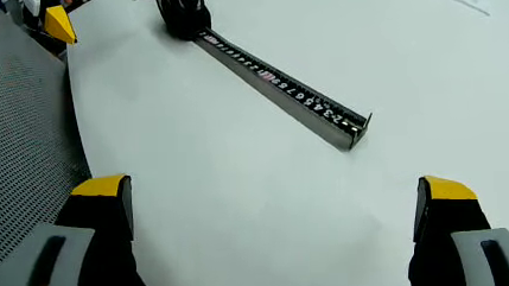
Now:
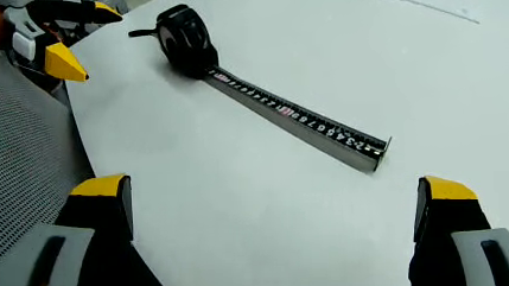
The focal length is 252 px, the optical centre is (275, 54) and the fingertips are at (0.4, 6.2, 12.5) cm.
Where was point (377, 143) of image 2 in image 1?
[357, 118]
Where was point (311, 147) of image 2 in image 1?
[288, 116]
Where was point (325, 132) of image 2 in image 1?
[303, 101]
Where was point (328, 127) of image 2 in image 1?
[307, 96]
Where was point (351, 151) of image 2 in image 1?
[328, 124]
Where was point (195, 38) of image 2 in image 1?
out of view
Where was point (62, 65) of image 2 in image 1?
[57, 27]
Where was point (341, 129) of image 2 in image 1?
[320, 100]
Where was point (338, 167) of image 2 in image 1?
[314, 141]
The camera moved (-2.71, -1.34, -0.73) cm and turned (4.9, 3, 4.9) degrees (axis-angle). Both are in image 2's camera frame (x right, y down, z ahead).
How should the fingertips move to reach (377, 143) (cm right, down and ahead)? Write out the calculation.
Match in image 1: (357, 118)
Lens distortion: too large to triangulate
Estimated depth ≈ 19.2 cm
Right of the camera ≈ 8.7 cm
Down from the camera ≈ 7.5 cm
Offset = (right, down, depth) − fingertips = (8.7, 7.5, 19.2) − (0.4, 6.2, 12.5) = (8.3, 1.3, 6.7) cm
Between the fingers? no
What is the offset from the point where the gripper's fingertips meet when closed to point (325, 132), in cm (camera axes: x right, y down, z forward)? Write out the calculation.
Match in image 1: (303, 101)
Lens distortion: small
Corrected for the turn = (303, 101) rotated by (-4.9, -3, -4.9) degrees = (295, 121)
Parallax in x = 295 − 325 = -30 px
Pixels from centre = 295 − 275 = 20 px
Depth = (focal length × move right − pixels from centre × move ahead) / parallax = (252 × (-2.71) − 20 × (-0.73)) / (-30) = (-682.92 − (-14.6)) / (-30) = -668.32 / (-30) = 22.3 cm
Right of the camera ≈ 4.7 cm
Down from the camera ≈ 7.2 cm
Offset = (right, down, depth) − fingertips = (4.7, 7.2, 22.3) − (0.4, 6.2, 12.5) = (4.3, 1.0, 9.8) cm
Between the fingers? no
